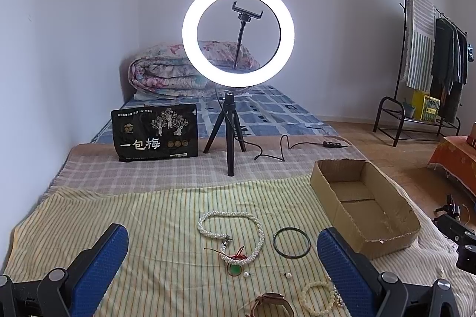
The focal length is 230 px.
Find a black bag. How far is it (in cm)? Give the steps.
Location: (155, 137)
Edge pixels: (153, 105), (156, 160)
Apparent size = √((156 - 153)² + (160 - 105)²) = 55 px
True size ≈ 14.7 cm
Distance from the camera = focal length · true size / apparent size = 230 · 14.7 / 55 = 61.5 cm
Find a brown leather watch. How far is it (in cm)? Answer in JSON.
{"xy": [270, 312], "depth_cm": 26.2}
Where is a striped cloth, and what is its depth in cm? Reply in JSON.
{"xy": [153, 300], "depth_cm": 27.3}
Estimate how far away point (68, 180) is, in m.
0.50
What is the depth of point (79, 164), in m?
0.57
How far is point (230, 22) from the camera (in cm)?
147.0
